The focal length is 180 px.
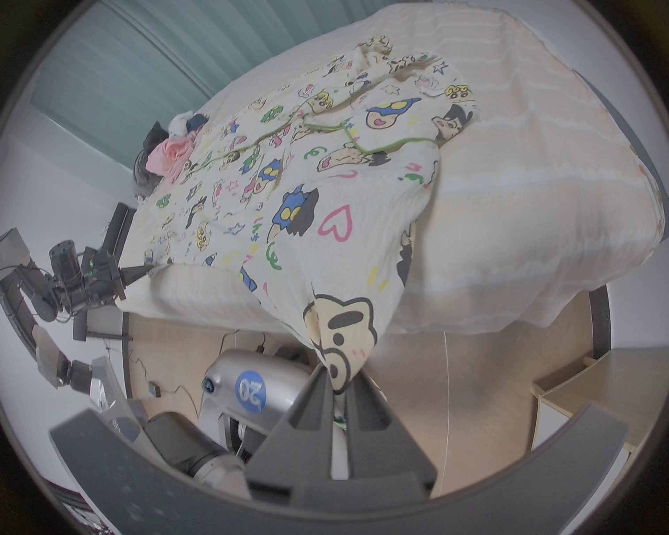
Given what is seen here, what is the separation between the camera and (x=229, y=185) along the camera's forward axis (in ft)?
0.767

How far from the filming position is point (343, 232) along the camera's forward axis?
0.087 m

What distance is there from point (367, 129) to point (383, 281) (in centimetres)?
14.2

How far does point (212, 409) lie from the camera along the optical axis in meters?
0.368

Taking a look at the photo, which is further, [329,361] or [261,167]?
[261,167]

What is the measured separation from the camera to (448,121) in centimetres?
12.1

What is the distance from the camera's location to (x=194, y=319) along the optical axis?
32.4 cm

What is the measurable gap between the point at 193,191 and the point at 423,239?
41.8cm

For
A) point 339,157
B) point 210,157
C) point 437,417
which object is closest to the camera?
point 339,157

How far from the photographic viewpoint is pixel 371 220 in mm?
87

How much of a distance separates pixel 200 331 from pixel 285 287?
106.8 cm

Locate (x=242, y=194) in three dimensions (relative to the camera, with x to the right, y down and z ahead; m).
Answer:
(-0.117, -0.093, 0.206)

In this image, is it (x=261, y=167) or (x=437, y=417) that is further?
(x=437, y=417)

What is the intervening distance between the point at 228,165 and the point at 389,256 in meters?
0.327

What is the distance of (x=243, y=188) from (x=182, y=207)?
0.219 metres

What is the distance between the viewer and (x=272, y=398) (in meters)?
0.315

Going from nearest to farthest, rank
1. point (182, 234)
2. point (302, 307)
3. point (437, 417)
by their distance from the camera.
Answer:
1. point (302, 307)
2. point (182, 234)
3. point (437, 417)

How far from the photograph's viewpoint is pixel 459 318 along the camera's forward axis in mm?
134

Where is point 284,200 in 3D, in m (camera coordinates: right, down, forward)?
(-0.041, -0.054, 0.139)

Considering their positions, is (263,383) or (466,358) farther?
(466,358)

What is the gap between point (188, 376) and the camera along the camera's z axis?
79.4 centimetres

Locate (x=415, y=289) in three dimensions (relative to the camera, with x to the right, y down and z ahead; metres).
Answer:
(0.063, 0.017, 0.131)

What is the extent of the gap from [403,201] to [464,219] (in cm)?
6.5
